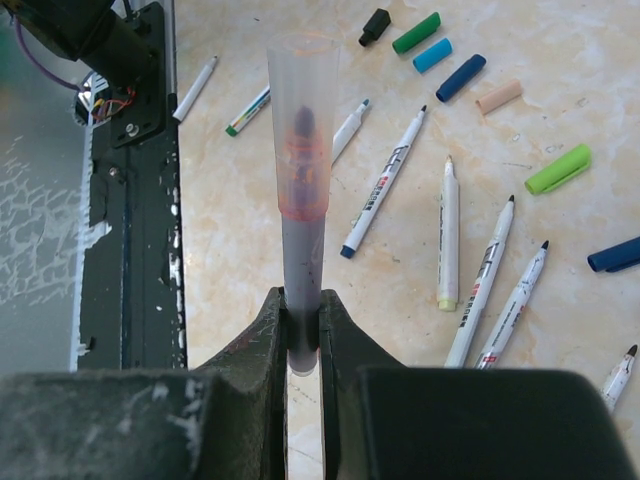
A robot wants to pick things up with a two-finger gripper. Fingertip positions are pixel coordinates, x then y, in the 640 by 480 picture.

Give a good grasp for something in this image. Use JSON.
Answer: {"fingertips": [[539, 154], [576, 194]]}

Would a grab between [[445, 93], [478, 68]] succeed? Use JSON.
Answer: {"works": false, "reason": "too_narrow"}

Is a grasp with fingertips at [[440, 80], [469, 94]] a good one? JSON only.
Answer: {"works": true}

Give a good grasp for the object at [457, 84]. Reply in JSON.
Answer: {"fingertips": [[444, 70], [476, 92]]}

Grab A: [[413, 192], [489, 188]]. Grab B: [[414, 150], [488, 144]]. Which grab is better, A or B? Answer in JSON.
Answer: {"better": "A", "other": "misses"}

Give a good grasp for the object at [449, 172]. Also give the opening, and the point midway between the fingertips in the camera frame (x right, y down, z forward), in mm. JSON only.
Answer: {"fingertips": [[424, 229], [476, 230]], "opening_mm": 34, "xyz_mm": [90, -9, 272]}

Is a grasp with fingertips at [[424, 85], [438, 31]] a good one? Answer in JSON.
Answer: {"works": false, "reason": "slips"}

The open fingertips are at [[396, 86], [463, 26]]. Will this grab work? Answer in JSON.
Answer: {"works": true}

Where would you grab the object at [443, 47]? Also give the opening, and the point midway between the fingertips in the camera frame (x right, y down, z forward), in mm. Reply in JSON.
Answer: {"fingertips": [[403, 75], [461, 39]], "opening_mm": 54, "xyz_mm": [92, -152, 320]}

